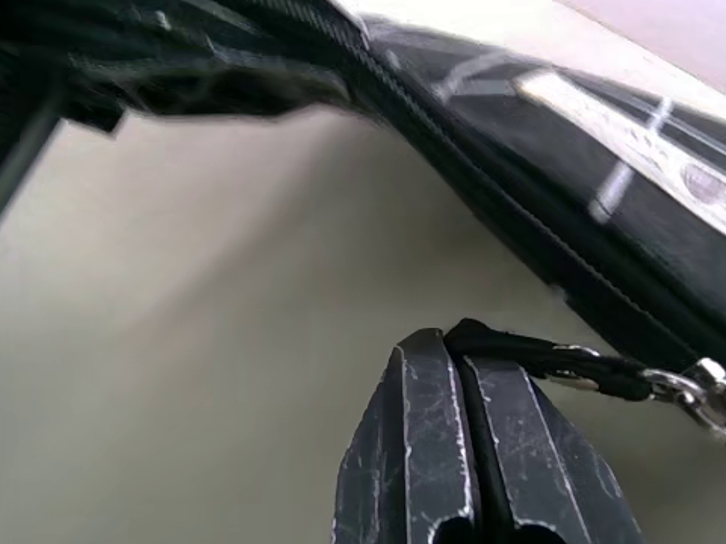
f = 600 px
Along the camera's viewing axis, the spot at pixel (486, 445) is 6 centimeters out.
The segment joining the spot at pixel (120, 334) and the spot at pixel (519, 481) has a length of 14 centimeters.
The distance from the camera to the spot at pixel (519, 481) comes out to 6 centimeters.
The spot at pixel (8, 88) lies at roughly 13 centimeters from the camera.
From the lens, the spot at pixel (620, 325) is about 8 centimeters away.
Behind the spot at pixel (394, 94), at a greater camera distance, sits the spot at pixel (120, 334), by 8 centimeters.
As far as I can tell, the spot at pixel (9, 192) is 13 centimeters from the camera.
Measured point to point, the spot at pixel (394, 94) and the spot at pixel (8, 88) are 9 centimeters apart.
